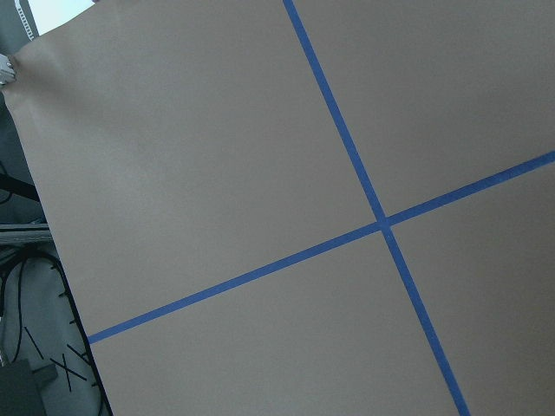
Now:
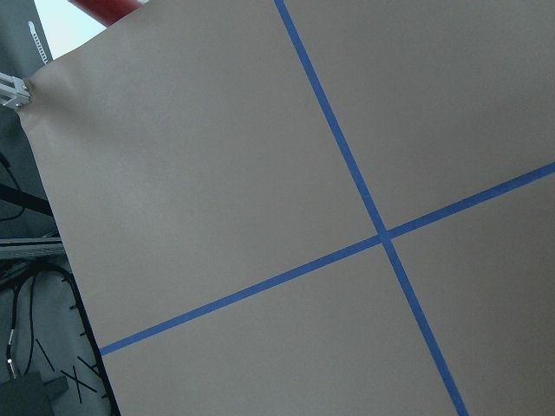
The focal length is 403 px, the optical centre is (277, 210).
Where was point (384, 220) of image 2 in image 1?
[384, 207]
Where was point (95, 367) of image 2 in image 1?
[85, 355]
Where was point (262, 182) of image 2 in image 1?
[257, 166]
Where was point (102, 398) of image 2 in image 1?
[92, 386]
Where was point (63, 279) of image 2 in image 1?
[52, 266]
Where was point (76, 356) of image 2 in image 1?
[66, 344]
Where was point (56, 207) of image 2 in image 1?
[43, 191]
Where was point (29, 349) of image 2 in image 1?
[18, 337]
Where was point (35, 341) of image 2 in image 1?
[24, 328]
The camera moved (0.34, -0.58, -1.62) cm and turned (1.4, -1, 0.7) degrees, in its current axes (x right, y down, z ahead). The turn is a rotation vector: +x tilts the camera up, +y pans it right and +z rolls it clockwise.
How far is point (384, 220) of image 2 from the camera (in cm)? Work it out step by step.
Same point in image 1: (384, 207)
Lens distortion: small
Without the rotation = (384, 207) rotated by (-1.4, 1, -0.7) degrees = (392, 216)
Parallax in x = 392 - 384 = 8 px, too small to triangulate
Depth by eye ≈ 43.9 cm
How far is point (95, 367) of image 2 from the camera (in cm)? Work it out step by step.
Same point in image 1: (85, 355)
Lens distortion: small
Without the rotation = (85, 355) rotated by (-1.4, 1, -0.7) degrees = (94, 367)
Parallax in x = 94 - 95 = -1 px, too small to triangulate
Depth by eye ≈ 137.6 cm
